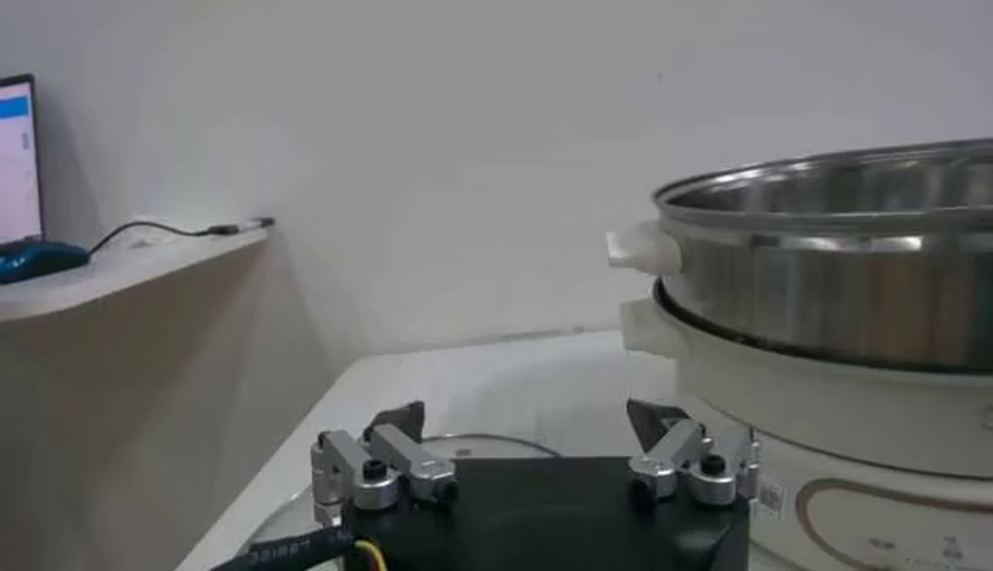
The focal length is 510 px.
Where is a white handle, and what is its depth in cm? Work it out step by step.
Location: (643, 249)
Endpoints: (609, 251), (679, 246)
Size in the image = √((679 − 609)² + (251 − 246)²) = 70 px
Actual size ≈ 4.3 cm
Distance = focal length × actual size / size in the image = 510 × 4.3 / 70 = 31.3 cm
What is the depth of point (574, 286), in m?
0.702
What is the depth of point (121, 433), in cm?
83.5
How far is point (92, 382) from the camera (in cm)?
81.2
